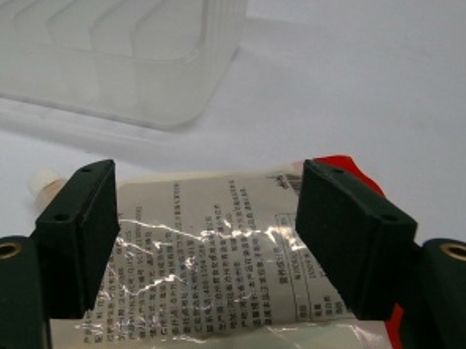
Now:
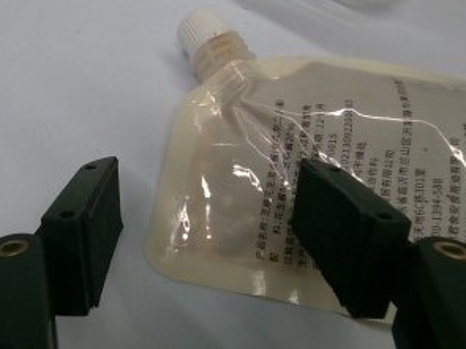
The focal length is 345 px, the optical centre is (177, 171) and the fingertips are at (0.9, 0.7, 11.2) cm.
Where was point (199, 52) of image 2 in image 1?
[40, 198]
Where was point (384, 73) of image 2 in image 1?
[175, 178]
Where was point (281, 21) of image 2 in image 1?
[114, 155]
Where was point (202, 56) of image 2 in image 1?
[42, 200]
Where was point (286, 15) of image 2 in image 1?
[118, 149]
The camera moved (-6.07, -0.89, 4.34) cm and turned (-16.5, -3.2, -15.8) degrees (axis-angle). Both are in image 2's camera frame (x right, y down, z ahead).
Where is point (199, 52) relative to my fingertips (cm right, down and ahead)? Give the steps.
In image 1: (40, 198)
Lens distortion: small
Without the rotation = (40, 198) rotated by (16.5, 3.2, 15.8) degrees = (69, 62)
Parallax in x = 69 - 199 = -130 px
Pixels from centre = 69 - 177 = -108 px
Depth = (focal length * move right - pixels from centre * move ahead) / parallax = (345 * (-6.07) - (-108) * 4.34) / (-130) = (-2094.15 - (-468.72)) / (-130) = -1625.43 / (-130) = 12.5 cm
Right of the camera = (x - centre x) * depth / focal length = (199 - 177) * 12.5 / 345 = 0.8 cm
Down from the camera = (y - centre y) * depth / focal length = (52 - 171) * 12.5 / 345 = -4.3 cm
Offset = (right, down, depth) - fingertips = (0.8, -4.3, 12.5) - (0.9, 0.7, 11.2) = (-0.1, -5.0, 1.3) cm
Would closing now pinch that exact spot? no
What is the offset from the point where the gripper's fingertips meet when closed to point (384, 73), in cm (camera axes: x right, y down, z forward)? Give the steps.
In image 1: (175, 178)
Lens distortion: small
Without the rotation = (175, 178) rotated by (16.5, 3.2, 15.8) degrees = (207, 79)
Parallax in x = 207 - 384 = -177 px
Pixels from centre = 207 - 177 = 30 px
Depth = (focal length * move right - pixels from centre * move ahead) / parallax = (345 * (-6.07) - 30 * 4.34) / (-177) = (-2094.15 - 130.2) / (-177) = -2224.35 / (-177) = 12.6 cm
Right of the camera = (x - centre x) * depth / focal length = (384 - 177) * 12.6 / 345 = 7.6 cm
Down from the camera = (y - centre y) * depth / focal length = (73 - 171) * 12.6 / 345 = -3.6 cm
Offset = (right, down, depth) - fingertips = (7.6, -3.6, 12.6) - (0.9, 0.7, 11.2) = (6.7, -4.3, 1.4) cm
Would closing now pinch that exact spot? no
